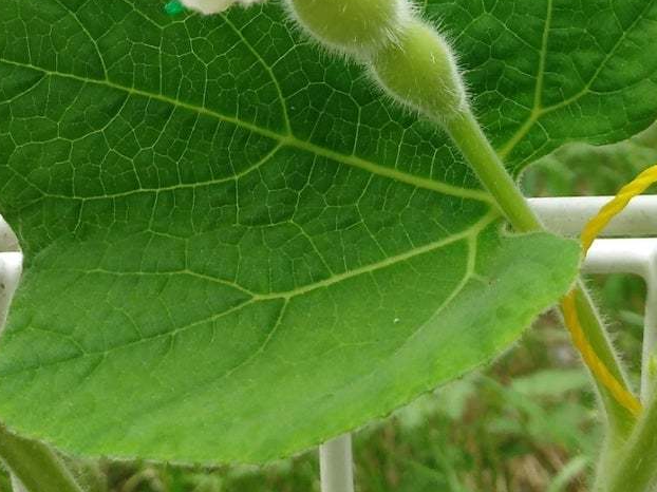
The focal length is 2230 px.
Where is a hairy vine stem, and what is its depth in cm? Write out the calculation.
Location: (528, 224)
Edges: (458, 113), (626, 430)
Span in the image = √((626 − 458)² + (430 − 113)²) = 359 px
True span ≈ 7.5 cm
Depth = focal length × true span / span in the image = 2230 × 7.5 / 359 = 46.6 cm
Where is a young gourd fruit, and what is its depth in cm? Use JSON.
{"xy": [376, 24], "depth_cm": 42.7}
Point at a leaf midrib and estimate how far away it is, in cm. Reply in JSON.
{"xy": [239, 123], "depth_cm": 49.3}
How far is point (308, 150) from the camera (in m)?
0.496
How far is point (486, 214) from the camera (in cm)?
48.8
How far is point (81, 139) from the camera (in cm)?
48.8
